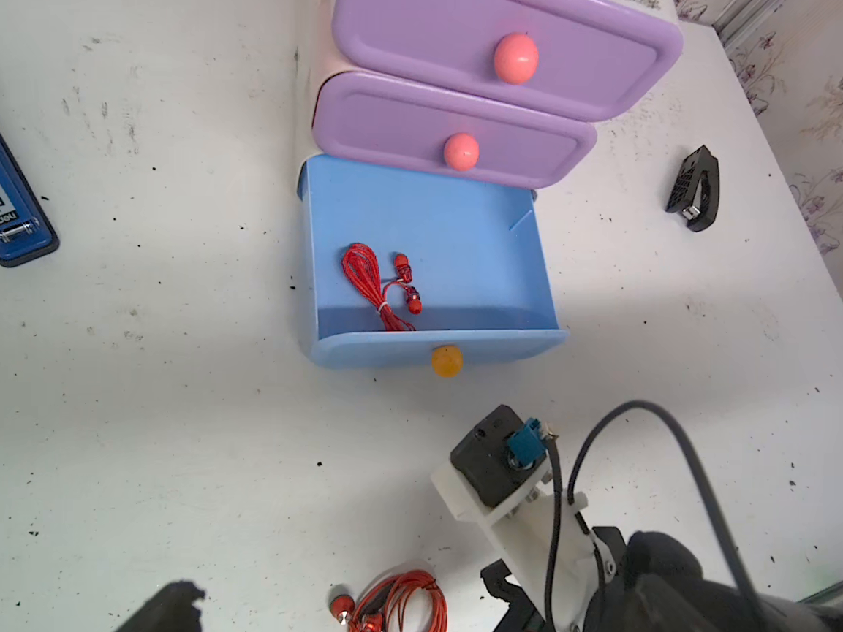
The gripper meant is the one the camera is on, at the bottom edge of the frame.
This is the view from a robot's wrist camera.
Along the hand's up/down axis, how far is the purple drawer at (388, 121) from the gripper's pointing line, in metres? Reply in plain English. -> Go 0.054 m up.
Along the hand's up/down axis, how far is the pink knob at (515, 58) from the gripper's pointing line, in metres? Reply in plain English. -> Go 0.088 m up.
With respect to the gripper, is the pulled-out blue plastic drawer at (460, 225) located on the left or on the right? Reply in plain English. -> My answer: right.
Along the approach axis only, how far from the fingertips to the pink knob at (515, 58), in metres? Reply in plain English. -> About 0.230 m.
